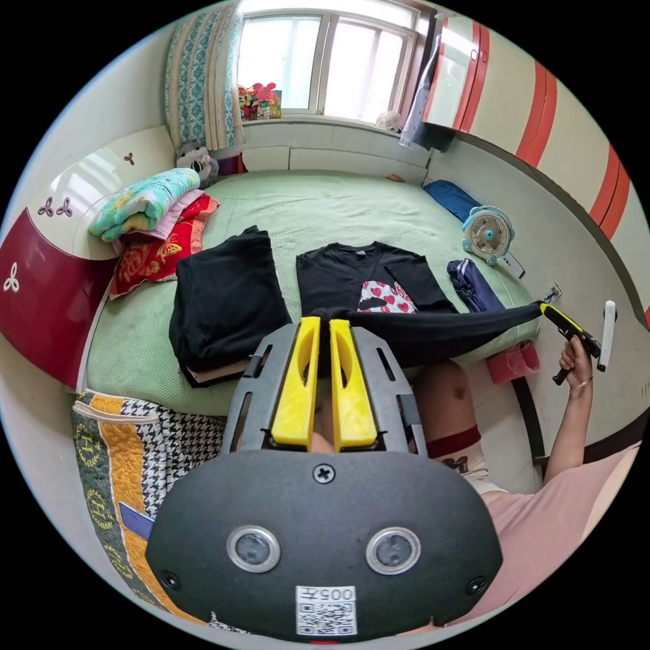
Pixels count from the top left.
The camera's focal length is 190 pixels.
Input: Report the depth value at the point at x=225, y=190. [meters] Tell me briefly.
Output: Somewhere near 1.138 m.
Input: how far away is the point at x=492, y=267 from the camera in this shot
[meters] Tell me briefly.
Output: Approximately 0.977 m.
Input: Say how far the point at x=274, y=293 is from the point at x=492, y=267. [meters] Tell me briefly.
Output: Somewhere around 1.383 m.
Input: What is the depth value of the point at x=274, y=293, in meters? Tell me briefly.
Output: About 0.534 m from the camera.
